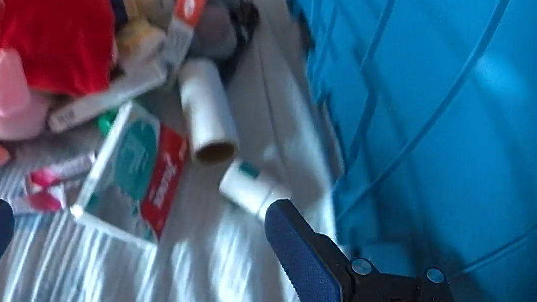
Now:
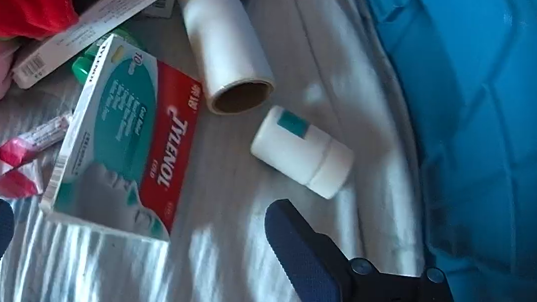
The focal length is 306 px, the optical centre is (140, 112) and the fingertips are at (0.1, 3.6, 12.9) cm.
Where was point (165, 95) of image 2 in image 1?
[163, 147]
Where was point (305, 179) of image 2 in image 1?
[256, 210]
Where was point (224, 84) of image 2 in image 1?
[204, 142]
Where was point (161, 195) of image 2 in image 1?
[155, 213]
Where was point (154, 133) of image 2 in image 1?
[153, 171]
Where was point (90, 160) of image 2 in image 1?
[111, 182]
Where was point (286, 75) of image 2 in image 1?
[250, 139]
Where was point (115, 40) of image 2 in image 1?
[133, 106]
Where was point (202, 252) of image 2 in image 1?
[180, 257]
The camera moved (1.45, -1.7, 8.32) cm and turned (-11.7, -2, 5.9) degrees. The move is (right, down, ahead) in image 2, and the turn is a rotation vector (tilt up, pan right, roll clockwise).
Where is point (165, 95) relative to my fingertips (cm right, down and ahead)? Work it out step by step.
Same point in image 1: (163, 147)
Lens distortion: too large to triangulate
Depth by eye ~ 18.9 cm
Right of the camera = (x - centre x) * depth / focal length = (165 - 140) * 18.9 / 306 = 1.5 cm
Down from the camera = (y - centre y) * depth / focal length = (95 - 112) * 18.9 / 306 = -1.0 cm
Offset = (right, down, depth) - fingertips = (1.5, -1.0, 18.9) - (0.1, 3.6, 12.9) = (1.4, -4.6, 6.0) cm
If I closed now, would that point be between the fingertips? no
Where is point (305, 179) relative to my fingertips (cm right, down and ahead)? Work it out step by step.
Same point in image 1: (256, 210)
Lens distortion: significant, but it mostly cancels in the depth
With the camera's turn undone = (256, 210) rotated by (11.7, 2, -5.9) degrees = (270, 133)
Shift in y = 133 - 179 = -46 px
Pixels from centre = 133 - 112 = 21 px
Depth = (focal length * move down - pixels from centre * move ahead) / shift = (306 * (-1.7) - 21 * 8.32) / (-46) = (-520.2 - 174.72) / (-46) = -694.92 / (-46) = 15.1 cm
Right of the camera ~ 9.3 cm
Down from the camera ~ 3.8 cm
Offset = (right, down, depth) - fingertips = (9.3, 3.8, 15.1) - (0.1, 3.6, 12.9) = (9.2, 0.2, 2.2) cm
If I closed now, would that point be between the fingertips? no
